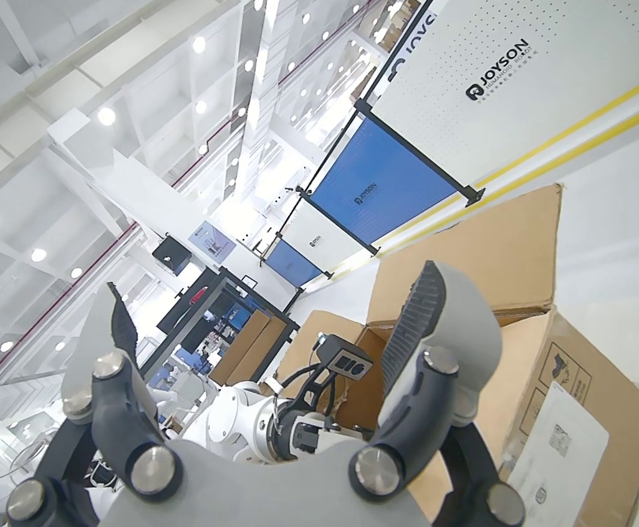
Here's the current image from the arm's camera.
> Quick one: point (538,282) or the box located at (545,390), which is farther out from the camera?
Probably point (538,282).
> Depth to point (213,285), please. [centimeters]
It's about 105.9 cm away.
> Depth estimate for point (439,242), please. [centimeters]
Roughly 41.5 cm.
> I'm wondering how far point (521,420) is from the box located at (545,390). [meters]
It's about 0.028 m.
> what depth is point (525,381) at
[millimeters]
223 mm or so.
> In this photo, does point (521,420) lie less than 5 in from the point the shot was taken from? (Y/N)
N.
